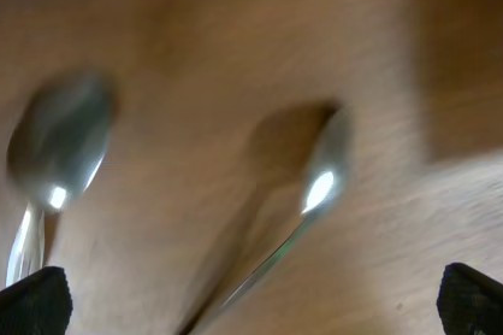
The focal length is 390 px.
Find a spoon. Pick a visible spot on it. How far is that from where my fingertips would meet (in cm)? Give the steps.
Where the fingertips would meet: pixel (254, 286), depth ≈ 9.5 cm
Spoon: pixel (57, 147), depth ≈ 12.7 cm
Forward = object depth - fingertip depth = 12.7 - 9.5 = 3.2 cm
Right of the fingertips ≈ -6.5 cm
Down from the fingertips ≈ -3.4 cm
Straight-line distance = √(forward² + right² + down²) = √(3.2² + (-6.5)² + (-3.4)²) = 8.0 cm
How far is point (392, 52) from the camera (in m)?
0.140
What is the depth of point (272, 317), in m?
0.191
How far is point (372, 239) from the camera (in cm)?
17.9
